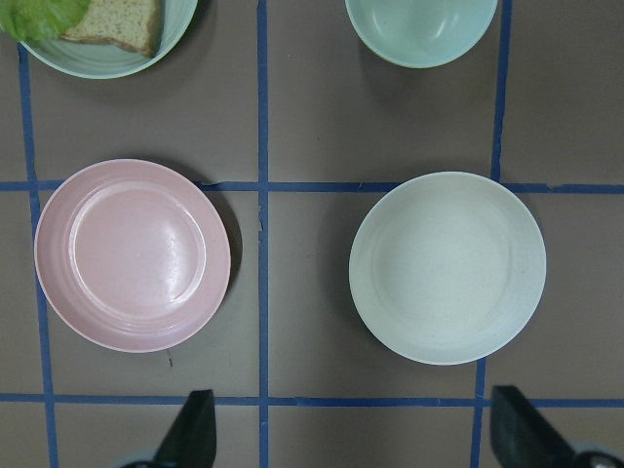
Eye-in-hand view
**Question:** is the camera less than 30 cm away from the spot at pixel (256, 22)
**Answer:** no

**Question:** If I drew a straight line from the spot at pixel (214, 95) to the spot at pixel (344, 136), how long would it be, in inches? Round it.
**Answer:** Estimated: 6 in.

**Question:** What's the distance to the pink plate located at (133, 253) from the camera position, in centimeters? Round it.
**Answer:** Maybe 49 cm.

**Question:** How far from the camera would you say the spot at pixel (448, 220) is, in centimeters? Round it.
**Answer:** Approximately 48 cm.

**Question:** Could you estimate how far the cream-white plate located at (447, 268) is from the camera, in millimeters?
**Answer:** About 484 mm.

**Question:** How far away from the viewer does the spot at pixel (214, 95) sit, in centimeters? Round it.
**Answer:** About 47 cm from the camera.

